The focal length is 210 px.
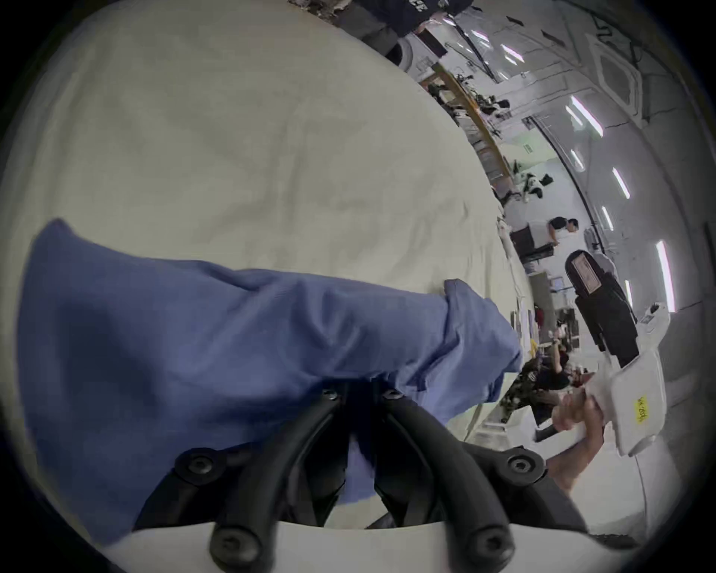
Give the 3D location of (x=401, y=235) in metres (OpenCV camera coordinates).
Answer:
(0.040, -0.048, 0.191)

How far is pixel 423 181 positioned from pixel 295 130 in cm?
19.0

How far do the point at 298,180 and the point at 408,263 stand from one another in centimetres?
11.9

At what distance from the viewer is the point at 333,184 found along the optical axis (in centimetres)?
14.4

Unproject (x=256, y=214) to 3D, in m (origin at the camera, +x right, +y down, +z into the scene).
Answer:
(-0.055, -0.039, 0.101)

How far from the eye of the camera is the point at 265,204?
106 mm

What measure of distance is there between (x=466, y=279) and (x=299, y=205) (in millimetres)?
260

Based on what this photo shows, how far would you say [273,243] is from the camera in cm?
10.6

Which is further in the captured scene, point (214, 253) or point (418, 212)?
point (418, 212)

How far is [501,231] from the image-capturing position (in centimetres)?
59.7

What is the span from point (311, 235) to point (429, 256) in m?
0.143

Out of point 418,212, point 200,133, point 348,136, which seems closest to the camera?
point 200,133

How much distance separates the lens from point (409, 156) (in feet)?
0.820

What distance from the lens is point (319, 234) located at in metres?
0.128

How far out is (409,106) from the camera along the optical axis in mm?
348

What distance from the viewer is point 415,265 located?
7.76 inches

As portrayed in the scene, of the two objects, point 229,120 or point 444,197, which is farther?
point 444,197

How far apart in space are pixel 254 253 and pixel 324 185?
7.4 cm

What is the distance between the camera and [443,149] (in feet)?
1.320

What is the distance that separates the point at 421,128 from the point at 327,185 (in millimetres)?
350

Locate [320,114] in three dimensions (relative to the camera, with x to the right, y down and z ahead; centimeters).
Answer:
(-3.4, -15.7, 15.0)

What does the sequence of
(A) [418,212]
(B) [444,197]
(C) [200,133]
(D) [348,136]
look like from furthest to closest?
(B) [444,197]
(A) [418,212]
(D) [348,136]
(C) [200,133]
